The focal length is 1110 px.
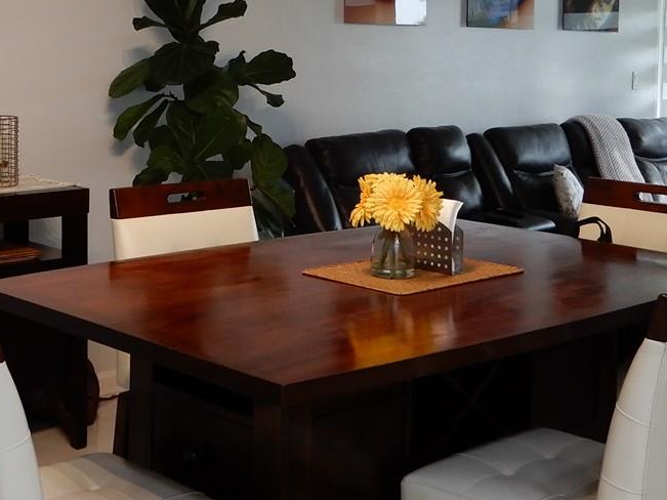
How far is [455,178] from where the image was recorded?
225 inches

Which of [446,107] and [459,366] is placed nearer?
[459,366]

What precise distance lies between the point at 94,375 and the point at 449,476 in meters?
2.38

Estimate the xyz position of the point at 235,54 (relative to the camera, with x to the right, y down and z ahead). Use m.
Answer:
(-0.44, -0.87, 4.88)

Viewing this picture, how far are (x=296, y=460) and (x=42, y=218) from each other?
2.29m

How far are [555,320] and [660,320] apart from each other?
406 millimetres

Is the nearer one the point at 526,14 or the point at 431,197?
the point at 431,197

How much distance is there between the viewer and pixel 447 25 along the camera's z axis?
5995 millimetres

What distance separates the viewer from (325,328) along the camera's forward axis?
6.96ft

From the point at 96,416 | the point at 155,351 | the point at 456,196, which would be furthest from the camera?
the point at 456,196

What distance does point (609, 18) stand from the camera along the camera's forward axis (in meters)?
7.15

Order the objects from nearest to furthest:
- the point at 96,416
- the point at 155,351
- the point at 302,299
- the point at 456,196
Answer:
the point at 155,351 < the point at 302,299 < the point at 96,416 < the point at 456,196

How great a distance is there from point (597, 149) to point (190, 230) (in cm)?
404

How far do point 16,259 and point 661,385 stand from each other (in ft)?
8.18

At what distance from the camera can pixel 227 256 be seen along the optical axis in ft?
9.44

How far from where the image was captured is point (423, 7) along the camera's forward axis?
19.0 ft

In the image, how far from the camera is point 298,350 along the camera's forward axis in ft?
6.38

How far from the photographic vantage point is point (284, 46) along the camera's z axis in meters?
5.11

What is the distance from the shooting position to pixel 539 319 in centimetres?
224

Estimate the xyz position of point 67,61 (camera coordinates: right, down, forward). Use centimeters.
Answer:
(-105, -74, 427)

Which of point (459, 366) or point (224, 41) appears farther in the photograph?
point (224, 41)

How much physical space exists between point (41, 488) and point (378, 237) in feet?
3.69

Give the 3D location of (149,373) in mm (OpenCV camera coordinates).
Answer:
(-406, 267, 2468)
